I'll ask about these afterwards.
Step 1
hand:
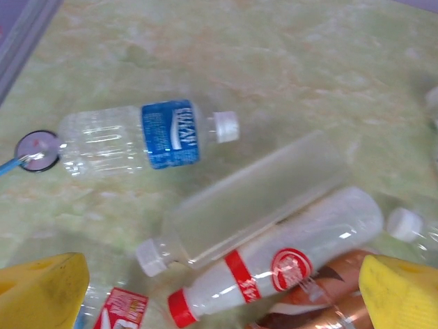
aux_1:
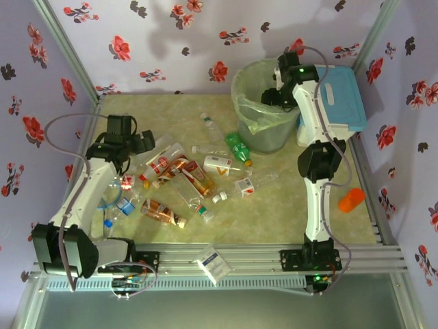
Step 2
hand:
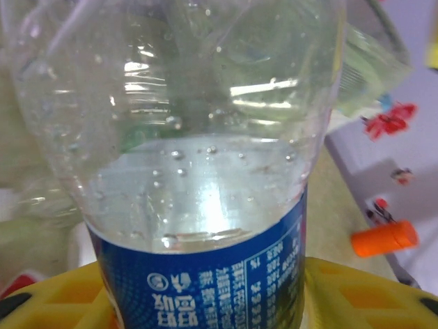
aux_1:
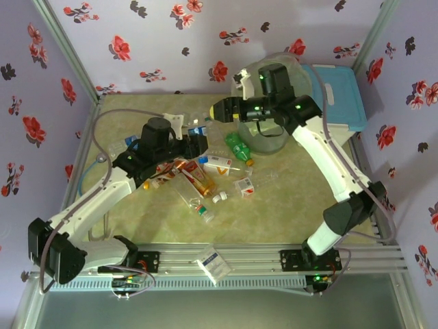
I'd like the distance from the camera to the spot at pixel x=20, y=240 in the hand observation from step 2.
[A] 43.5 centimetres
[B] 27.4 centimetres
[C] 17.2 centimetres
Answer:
[B]
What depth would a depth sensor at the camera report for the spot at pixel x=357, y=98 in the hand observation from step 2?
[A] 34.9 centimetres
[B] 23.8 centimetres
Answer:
[B]
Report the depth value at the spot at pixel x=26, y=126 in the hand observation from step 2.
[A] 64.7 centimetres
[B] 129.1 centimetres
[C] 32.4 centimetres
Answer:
[C]
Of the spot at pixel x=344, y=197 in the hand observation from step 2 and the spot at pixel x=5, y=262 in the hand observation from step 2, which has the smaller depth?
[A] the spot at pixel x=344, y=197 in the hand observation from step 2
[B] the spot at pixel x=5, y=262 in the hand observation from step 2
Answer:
[B]
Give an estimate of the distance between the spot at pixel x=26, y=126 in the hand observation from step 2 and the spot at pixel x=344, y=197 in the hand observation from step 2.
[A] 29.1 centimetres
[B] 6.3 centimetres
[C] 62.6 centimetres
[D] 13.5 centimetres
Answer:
[C]
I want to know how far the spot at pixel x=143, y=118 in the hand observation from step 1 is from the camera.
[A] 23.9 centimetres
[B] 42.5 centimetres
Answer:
[A]
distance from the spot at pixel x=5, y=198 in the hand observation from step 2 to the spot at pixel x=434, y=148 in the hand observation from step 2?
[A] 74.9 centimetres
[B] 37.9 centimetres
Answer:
[A]
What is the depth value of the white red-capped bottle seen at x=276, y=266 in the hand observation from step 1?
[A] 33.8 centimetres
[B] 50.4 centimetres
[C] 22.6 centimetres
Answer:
[C]
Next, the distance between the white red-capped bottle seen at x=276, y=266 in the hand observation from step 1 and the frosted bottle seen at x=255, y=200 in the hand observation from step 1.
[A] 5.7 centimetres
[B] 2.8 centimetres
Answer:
[A]
